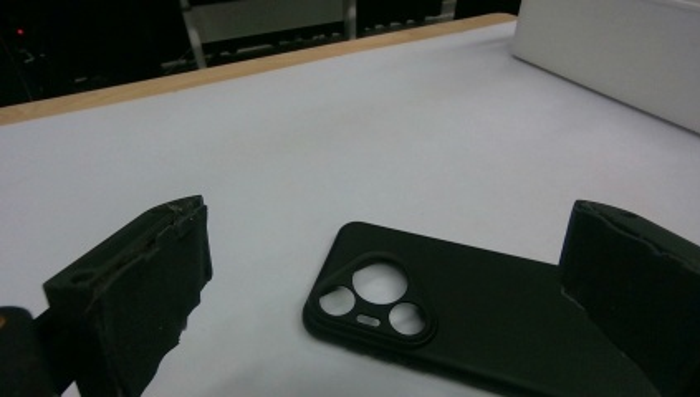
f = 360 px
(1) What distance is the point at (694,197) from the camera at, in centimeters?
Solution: 25 cm
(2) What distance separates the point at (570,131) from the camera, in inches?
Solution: 12 in
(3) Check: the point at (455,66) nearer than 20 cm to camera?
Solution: nope
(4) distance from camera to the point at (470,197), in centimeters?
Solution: 25 cm
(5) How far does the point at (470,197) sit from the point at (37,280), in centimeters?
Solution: 27 cm
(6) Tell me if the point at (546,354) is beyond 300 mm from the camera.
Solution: nope
